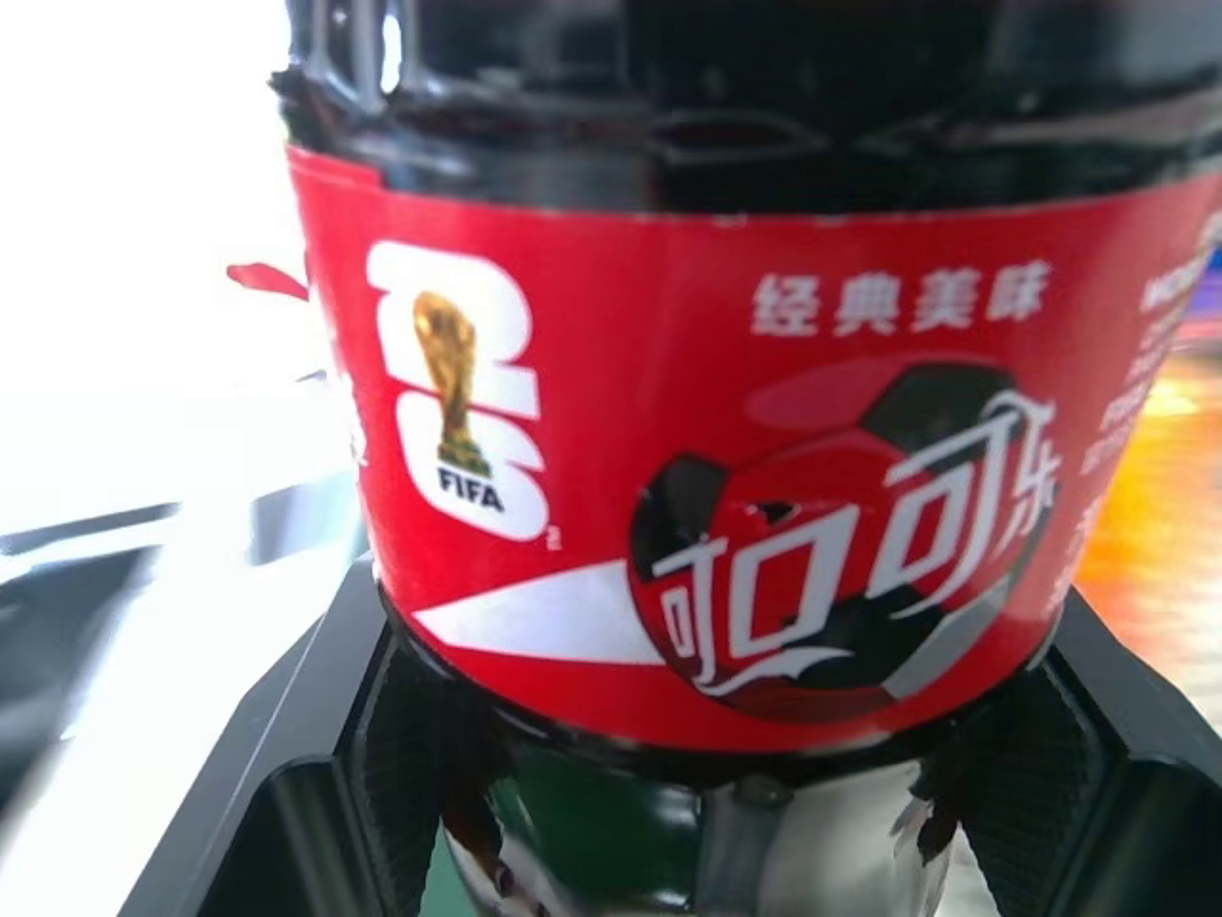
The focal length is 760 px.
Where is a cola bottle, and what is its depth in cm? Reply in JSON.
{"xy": [753, 319], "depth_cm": 4.3}
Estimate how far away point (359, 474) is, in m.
0.060
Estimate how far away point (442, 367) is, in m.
0.051
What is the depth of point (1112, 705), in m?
0.059
